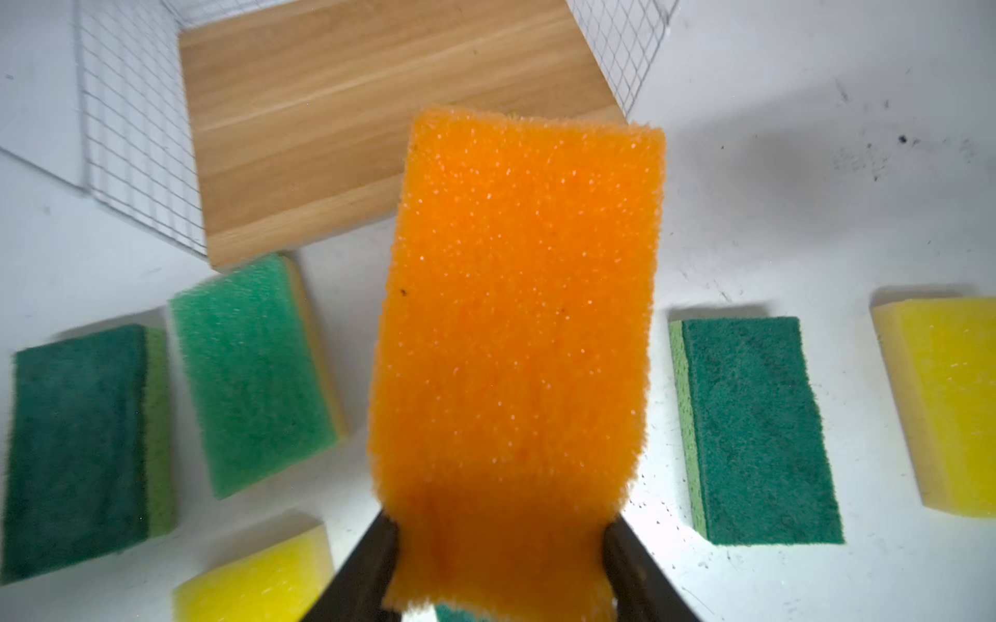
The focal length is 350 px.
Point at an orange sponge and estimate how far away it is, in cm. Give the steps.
Pixel: (517, 322)
Edge pixels: (375, 356), (649, 381)
Size in the image = √((649 - 375)² + (381 - 356)²) = 275 px
Actual size ≈ 6.6 cm
Distance from the camera = focal length × actual size / size in the image = 350 × 6.6 / 275 = 8.4 cm
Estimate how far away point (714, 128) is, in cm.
26.4
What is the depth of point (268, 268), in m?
0.215
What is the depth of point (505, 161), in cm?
9.1
